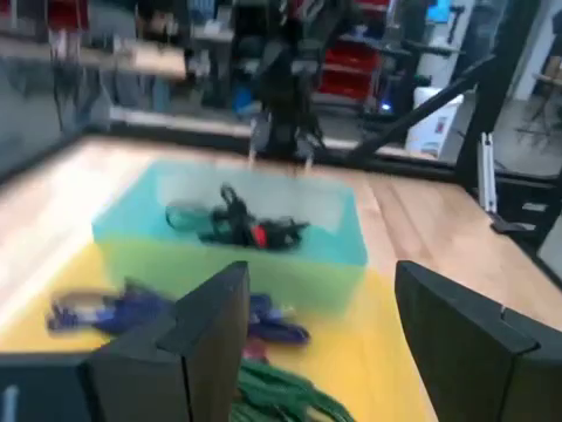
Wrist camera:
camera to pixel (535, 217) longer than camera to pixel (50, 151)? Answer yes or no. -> yes
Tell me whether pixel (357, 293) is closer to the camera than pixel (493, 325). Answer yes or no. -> no
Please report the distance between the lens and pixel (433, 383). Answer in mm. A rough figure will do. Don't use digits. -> eighty-four millimetres
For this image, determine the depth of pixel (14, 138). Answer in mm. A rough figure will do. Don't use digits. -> two thousand nine hundred seventy-six millimetres
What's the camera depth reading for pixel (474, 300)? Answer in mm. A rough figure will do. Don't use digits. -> seventy-eight millimetres
